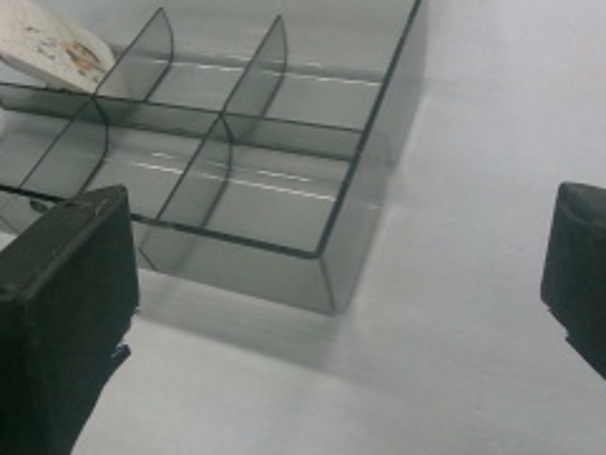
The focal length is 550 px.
Q: What's the range from the camera to the small card near (46, 38)? Use cm.
A: about 22.4 centimeters
Q: In terms of distance to the camera, which is greater: the spot at pixel (401, 280) or the spot at pixel (587, 368)?
A: the spot at pixel (401, 280)
Q: Depth of the spot at pixel (524, 413) from the viewer? Use cm.
A: about 14.5 centimeters
Q: What's the z-distance of the spot at pixel (96, 413) from the camera? Use cm.
A: about 16.6 centimeters
Q: Can you tell how far the spot at pixel (541, 179) is from the camera? Use cm.
A: about 19.1 centimeters
